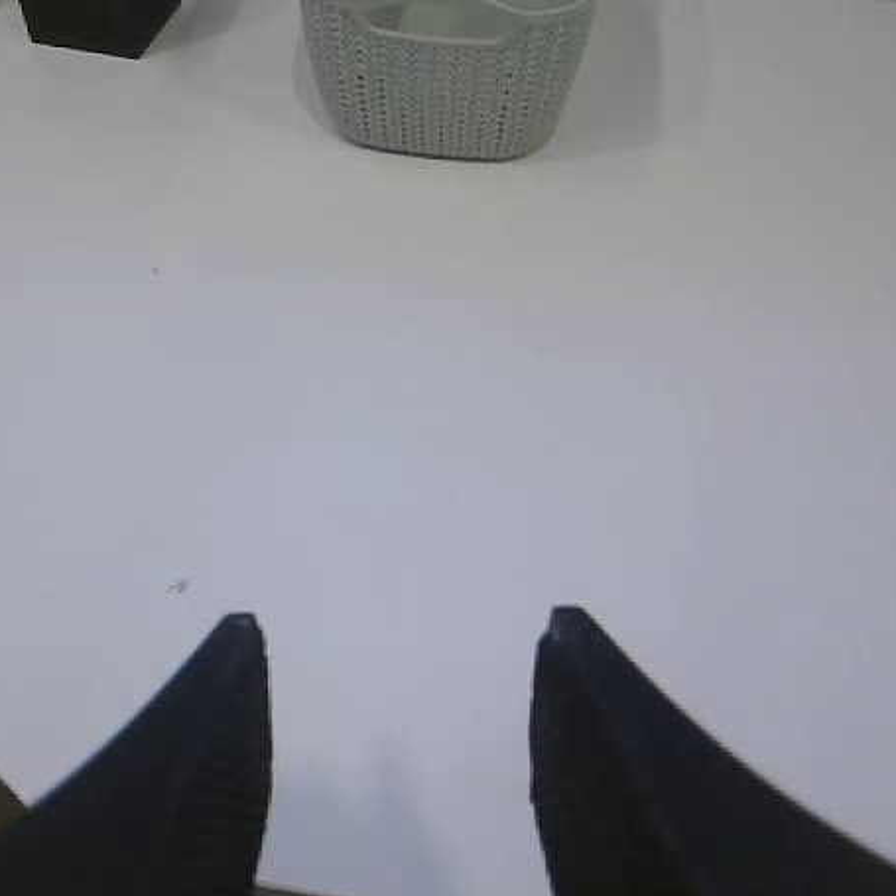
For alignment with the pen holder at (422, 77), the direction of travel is right.
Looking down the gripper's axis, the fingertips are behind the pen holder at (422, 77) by 41.2 cm.
